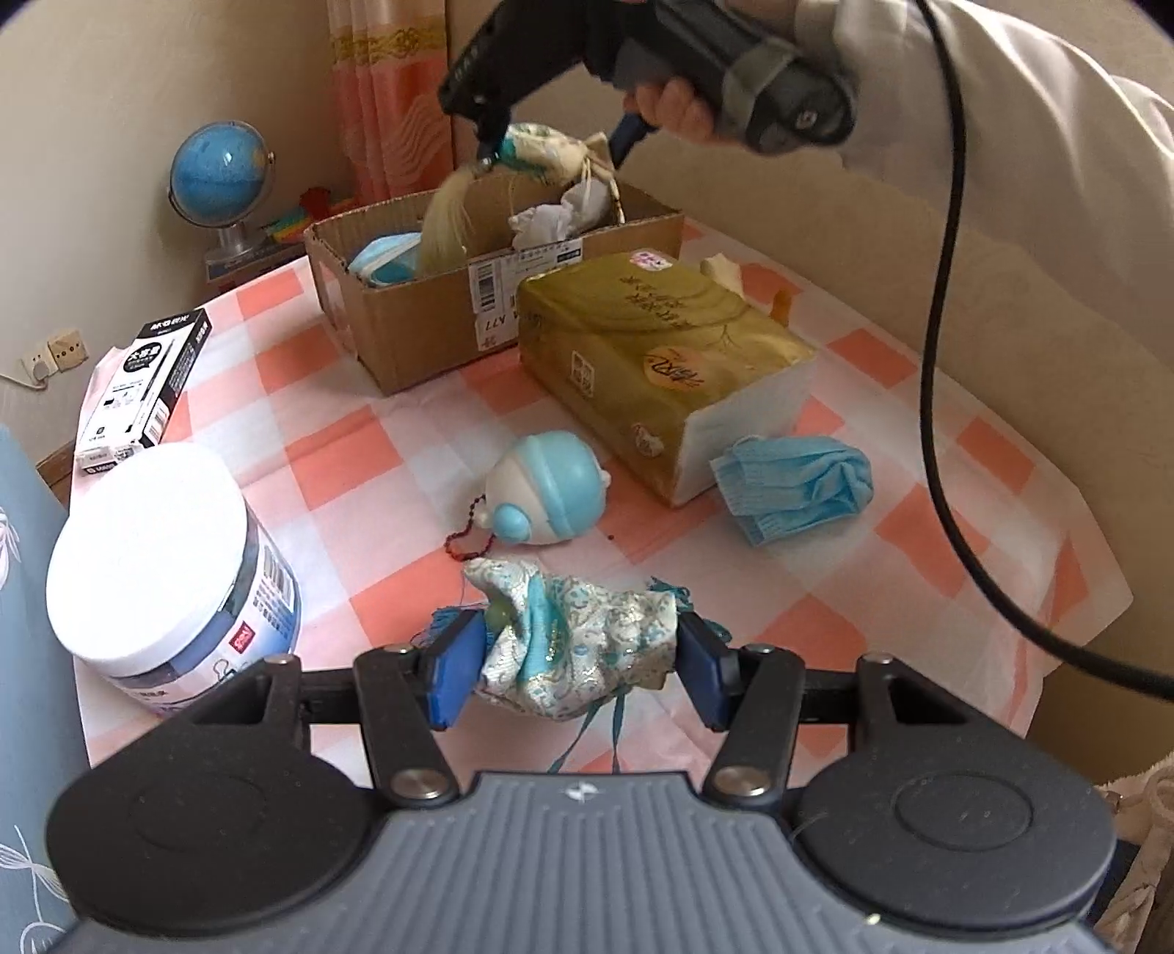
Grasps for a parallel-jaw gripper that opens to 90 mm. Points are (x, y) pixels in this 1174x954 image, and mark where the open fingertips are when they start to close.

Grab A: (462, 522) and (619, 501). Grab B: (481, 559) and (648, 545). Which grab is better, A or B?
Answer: A

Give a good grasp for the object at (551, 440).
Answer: [[469, 492], [619, 523]]

